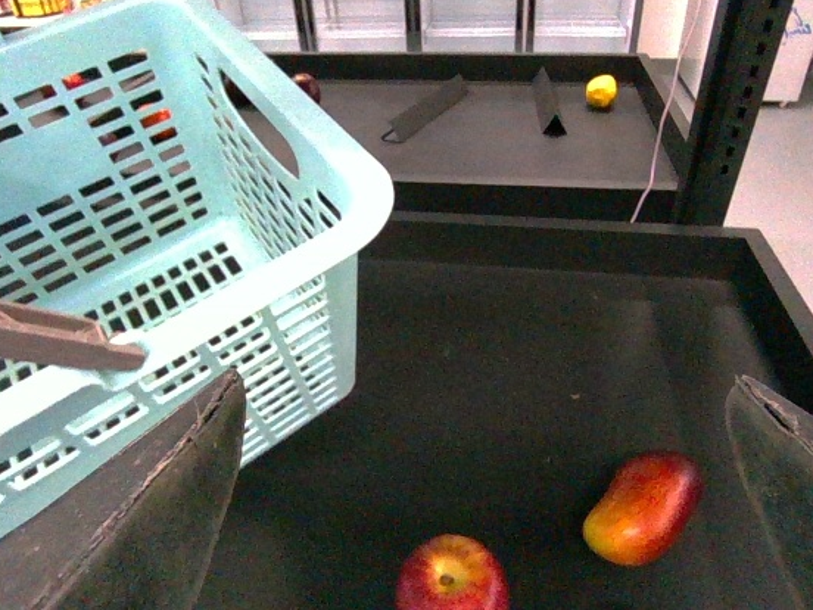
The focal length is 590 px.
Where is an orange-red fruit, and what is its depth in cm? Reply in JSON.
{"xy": [642, 507], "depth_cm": 45.4}
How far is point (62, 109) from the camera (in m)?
0.390
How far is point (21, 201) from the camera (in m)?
0.399
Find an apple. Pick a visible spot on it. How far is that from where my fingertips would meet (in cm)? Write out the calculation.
Where the fingertips would meet: pixel (484, 395), depth ≈ 10.0 cm
Apple: pixel (452, 573), depth ≈ 41.3 cm
Forward = object depth − fingertip depth = 41.3 − 10.0 = 31.3 cm
Right of the fingertips ≈ 0.3 cm
Down from the fingertips ≈ 19.7 cm
Total distance = √(forward² + right² + down²) = √(31.3² + 0.3² + 19.7²) = 37.0 cm
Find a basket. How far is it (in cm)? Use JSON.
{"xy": [307, 153], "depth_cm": 29.6}
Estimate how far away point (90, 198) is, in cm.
42.2
